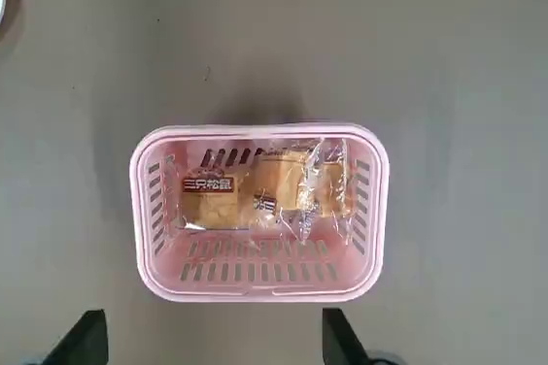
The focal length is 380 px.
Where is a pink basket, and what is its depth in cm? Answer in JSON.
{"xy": [186, 265], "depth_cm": 48.8}
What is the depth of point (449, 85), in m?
0.513
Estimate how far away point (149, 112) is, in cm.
54.1
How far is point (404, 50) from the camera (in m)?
0.506
